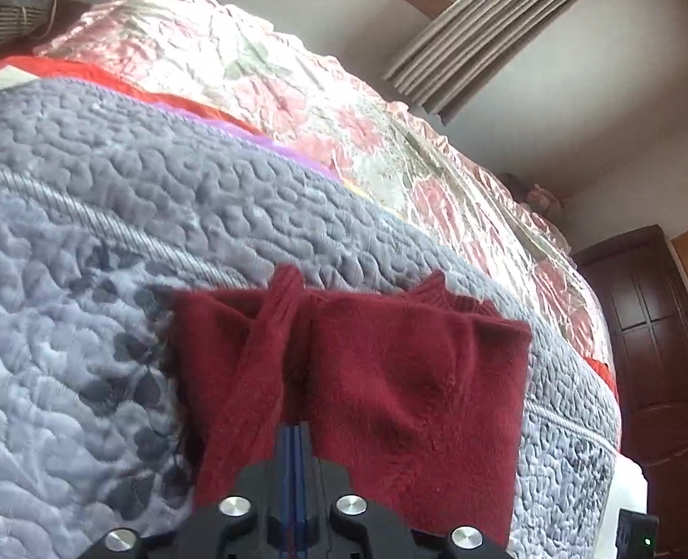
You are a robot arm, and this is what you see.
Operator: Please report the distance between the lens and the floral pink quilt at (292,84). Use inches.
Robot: 33.2 in
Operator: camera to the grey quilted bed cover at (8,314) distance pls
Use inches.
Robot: 6.0 in
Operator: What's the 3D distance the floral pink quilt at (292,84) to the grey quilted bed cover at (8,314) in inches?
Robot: 34.1 in
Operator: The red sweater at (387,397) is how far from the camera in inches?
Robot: 8.2 in
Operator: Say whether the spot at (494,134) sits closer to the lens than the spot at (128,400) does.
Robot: No
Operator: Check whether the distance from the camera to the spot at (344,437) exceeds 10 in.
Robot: No
